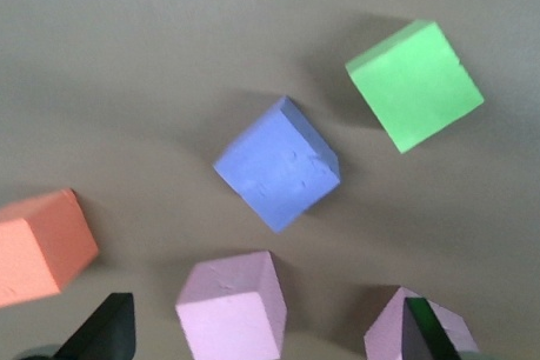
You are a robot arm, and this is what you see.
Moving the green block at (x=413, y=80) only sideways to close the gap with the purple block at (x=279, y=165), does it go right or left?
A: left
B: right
A

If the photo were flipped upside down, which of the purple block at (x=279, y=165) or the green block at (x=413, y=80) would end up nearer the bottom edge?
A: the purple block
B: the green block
B

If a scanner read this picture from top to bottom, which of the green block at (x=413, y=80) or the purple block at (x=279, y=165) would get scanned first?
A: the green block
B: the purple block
A

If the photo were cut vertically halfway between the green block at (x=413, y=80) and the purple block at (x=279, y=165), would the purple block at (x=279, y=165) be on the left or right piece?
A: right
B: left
B

